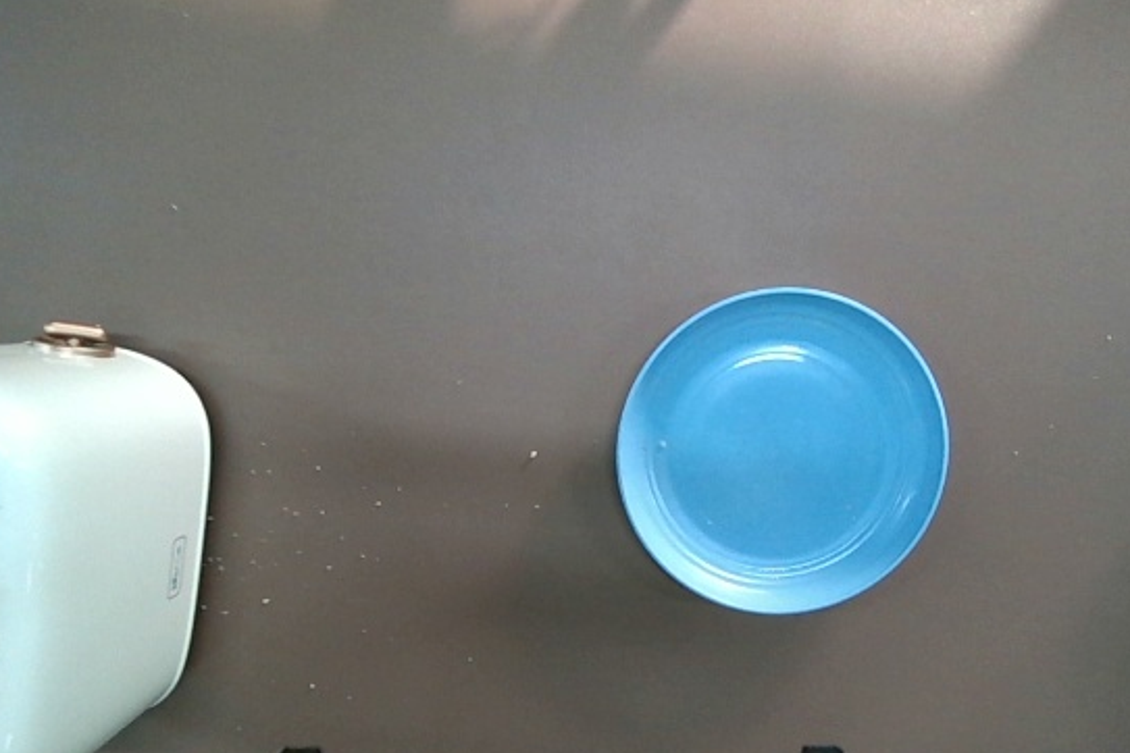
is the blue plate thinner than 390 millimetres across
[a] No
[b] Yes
b
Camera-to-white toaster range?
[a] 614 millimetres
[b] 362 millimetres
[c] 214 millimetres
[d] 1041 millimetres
b
